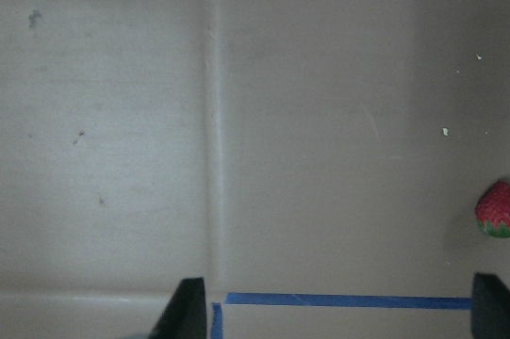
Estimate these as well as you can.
Only counting the approach direction, the red strawberry at (500, 212) is forward of the fingertip plane by 11.9 centimeters.
Relative to the jaws, the side-to-side position of the red strawberry at (500, 212) is 11.2 centimeters to the right.
